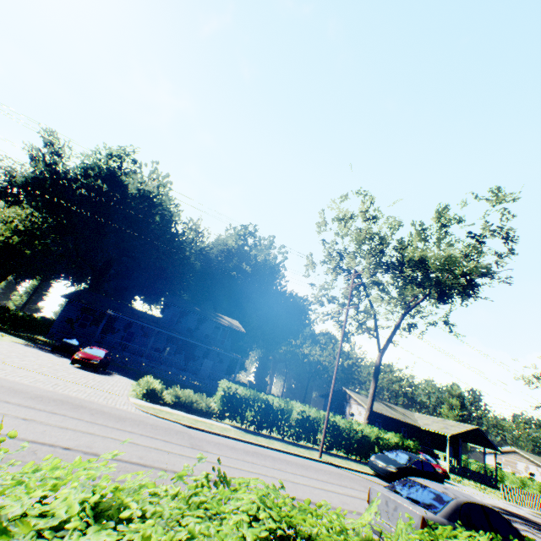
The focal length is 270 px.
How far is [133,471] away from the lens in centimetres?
617

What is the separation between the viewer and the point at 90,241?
4156cm

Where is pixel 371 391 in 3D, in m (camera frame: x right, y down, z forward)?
(8.73, 10.48, 23.38)

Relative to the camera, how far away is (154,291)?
51.4 meters

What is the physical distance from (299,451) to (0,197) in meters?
56.2

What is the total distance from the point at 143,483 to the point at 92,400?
1268cm

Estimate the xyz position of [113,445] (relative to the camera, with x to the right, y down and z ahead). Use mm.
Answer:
(-4239, 4719, 7312)

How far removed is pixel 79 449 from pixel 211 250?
63842mm

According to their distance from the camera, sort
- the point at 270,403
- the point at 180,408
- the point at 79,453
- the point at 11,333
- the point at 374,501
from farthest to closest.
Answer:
the point at 11,333, the point at 270,403, the point at 180,408, the point at 79,453, the point at 374,501

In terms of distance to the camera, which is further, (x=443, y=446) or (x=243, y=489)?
(x=443, y=446)

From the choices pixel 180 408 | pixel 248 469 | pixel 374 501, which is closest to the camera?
pixel 374 501

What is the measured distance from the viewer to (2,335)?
25219 millimetres

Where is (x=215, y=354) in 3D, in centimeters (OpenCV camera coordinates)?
(-729, 1107, 3559)

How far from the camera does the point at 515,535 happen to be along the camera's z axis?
21.1 feet

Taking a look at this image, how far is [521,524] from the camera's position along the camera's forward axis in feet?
50.4

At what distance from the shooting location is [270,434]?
18.2 m

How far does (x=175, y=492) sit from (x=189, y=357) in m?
35.3

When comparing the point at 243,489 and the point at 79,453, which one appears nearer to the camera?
the point at 243,489

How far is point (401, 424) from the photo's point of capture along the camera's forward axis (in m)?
40.4

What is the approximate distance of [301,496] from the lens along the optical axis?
8.12 metres

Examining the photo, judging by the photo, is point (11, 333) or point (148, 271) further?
point (148, 271)

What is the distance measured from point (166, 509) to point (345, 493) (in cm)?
1152

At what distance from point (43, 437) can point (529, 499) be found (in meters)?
38.8
